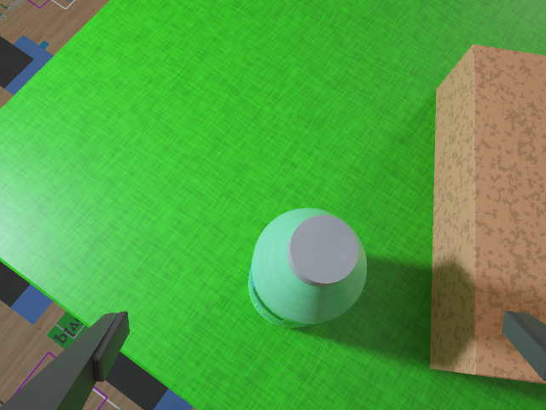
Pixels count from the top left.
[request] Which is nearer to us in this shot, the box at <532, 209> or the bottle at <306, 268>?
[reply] The bottle.
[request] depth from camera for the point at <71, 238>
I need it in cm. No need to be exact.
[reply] About 32 cm.
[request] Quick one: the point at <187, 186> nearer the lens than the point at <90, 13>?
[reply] Yes.
